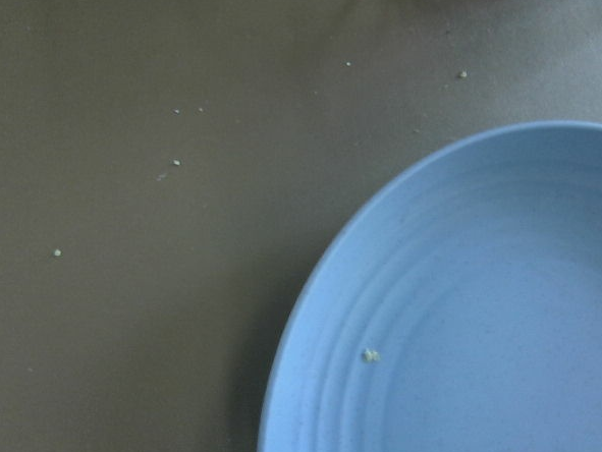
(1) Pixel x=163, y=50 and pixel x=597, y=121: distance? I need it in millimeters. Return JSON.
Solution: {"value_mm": 184}
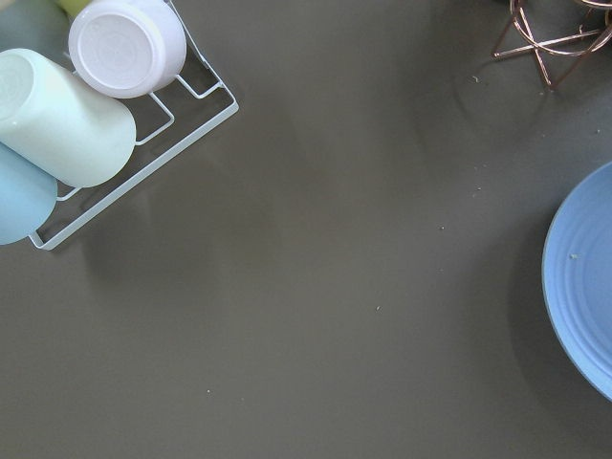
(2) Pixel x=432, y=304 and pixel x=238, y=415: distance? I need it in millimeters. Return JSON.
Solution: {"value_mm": 192}
